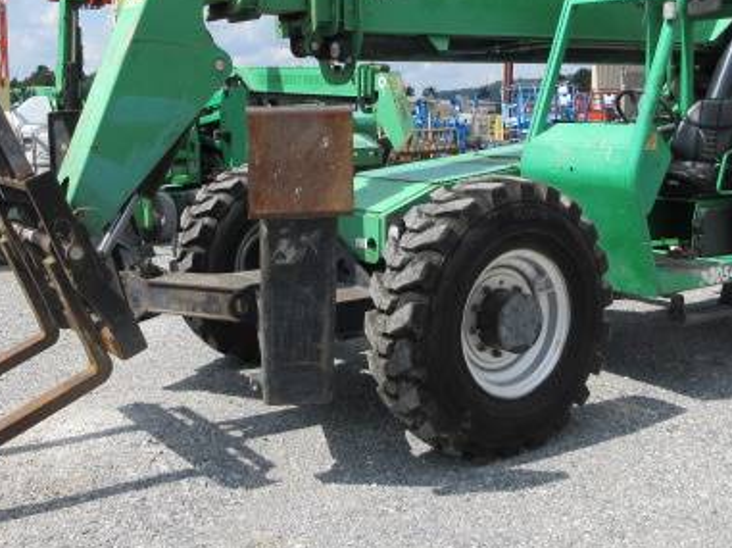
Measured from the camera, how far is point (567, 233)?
463cm

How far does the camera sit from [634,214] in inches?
203

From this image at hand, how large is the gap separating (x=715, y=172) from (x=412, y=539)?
3.34 meters

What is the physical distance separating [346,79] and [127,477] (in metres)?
2.61

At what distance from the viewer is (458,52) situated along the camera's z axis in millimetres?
6215

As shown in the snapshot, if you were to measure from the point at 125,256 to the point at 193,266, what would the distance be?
2.00ft

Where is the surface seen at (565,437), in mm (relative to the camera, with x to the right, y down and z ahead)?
(1000, 815, 4806)

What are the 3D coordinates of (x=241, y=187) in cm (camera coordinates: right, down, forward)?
(-74, -51, 556)

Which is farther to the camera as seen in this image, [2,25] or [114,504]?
[2,25]

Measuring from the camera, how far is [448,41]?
19.1 feet

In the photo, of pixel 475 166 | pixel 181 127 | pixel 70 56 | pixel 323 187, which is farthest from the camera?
pixel 70 56

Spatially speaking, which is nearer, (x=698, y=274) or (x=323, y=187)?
(x=323, y=187)

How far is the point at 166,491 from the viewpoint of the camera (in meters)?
4.27

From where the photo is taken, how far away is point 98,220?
445cm

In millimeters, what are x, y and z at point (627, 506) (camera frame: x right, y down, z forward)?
(1090, 967, 4027)

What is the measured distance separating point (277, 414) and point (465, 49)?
2.70 m

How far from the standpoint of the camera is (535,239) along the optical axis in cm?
455

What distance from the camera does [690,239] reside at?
6137 millimetres

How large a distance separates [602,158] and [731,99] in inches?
55.7

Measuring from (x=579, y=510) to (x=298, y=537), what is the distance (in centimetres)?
117

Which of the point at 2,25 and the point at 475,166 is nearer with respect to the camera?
the point at 475,166

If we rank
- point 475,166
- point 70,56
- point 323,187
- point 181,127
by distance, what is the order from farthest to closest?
point 70,56
point 475,166
point 181,127
point 323,187

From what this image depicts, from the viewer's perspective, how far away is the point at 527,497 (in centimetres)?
414
